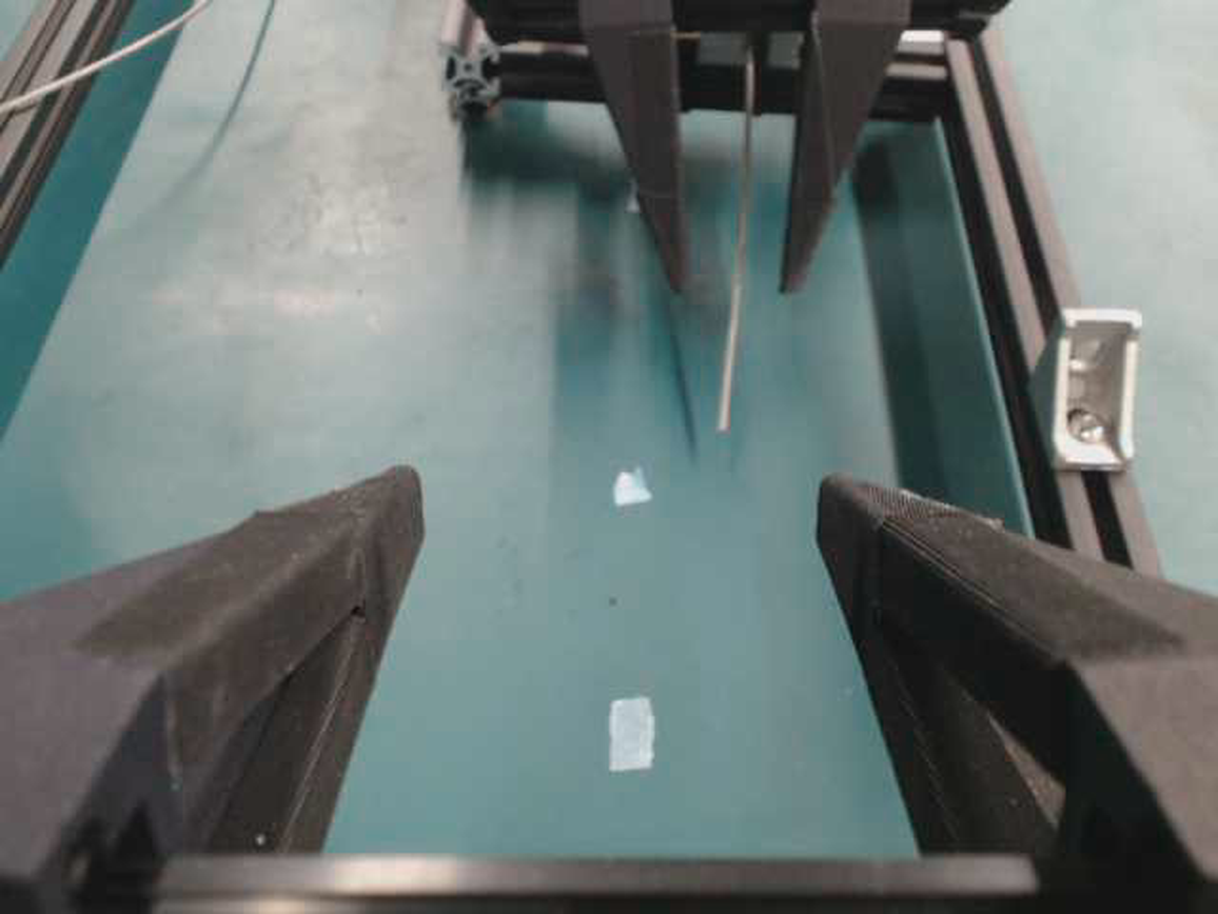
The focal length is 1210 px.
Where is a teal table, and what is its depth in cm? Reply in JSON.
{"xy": [345, 286], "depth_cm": 37.7}
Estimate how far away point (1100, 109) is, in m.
0.450
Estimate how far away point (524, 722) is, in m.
0.285
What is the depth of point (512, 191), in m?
0.409
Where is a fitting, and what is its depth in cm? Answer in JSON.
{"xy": [1089, 387], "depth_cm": 30.0}
